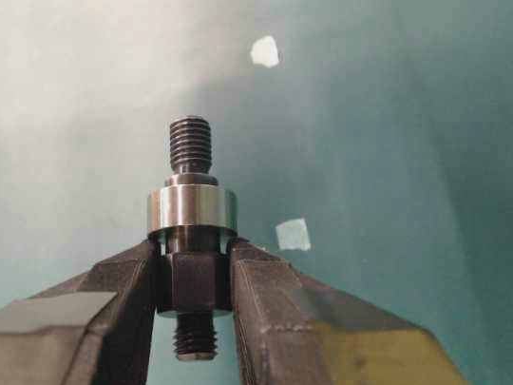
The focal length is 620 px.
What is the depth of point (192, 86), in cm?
27.0
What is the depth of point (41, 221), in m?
0.26
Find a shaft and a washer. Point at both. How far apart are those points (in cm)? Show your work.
Shaft: at (191, 143), depth: about 16.2 cm
Washer: at (191, 210), depth: about 15.5 cm
Offset in the image plane: about 1.8 cm
Depth offset = 16.2 - 15.5 = 0.7 cm
Total distance = sqrt(offset in the image plane^2 + depth offset^2) = sqrt(1.8^2 + 0.7^2) = 1.9 cm
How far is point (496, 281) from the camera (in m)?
0.23
